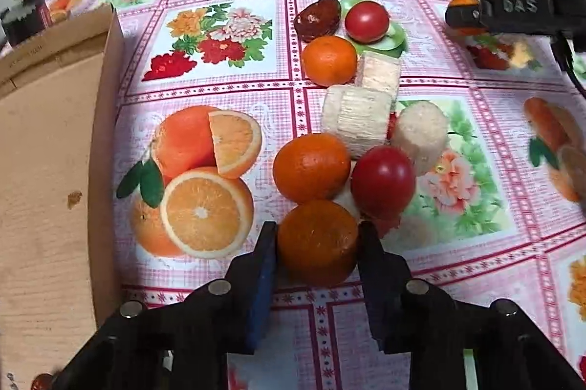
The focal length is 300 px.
### The orange near (317, 235) — how wide is it in reality? Tell me briefly.
Maybe 1.1 inches.

### What's the range from the camera to the red tomato near (366, 23)? Tell me briefly.
Around 7.5 inches.

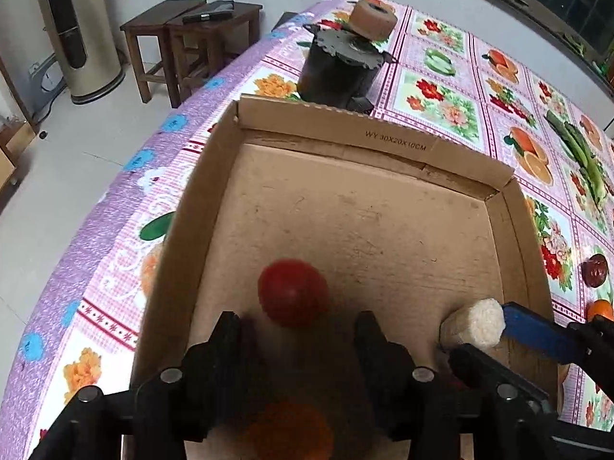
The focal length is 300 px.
### The dark red tomato near (293, 297) — how wide is it in reality? Tell me briefly.
Maybe 1.2 inches.

### What's the range from the camera to the cardboard tray near (413, 225)? Tell me briefly.
Around 6.9 inches.

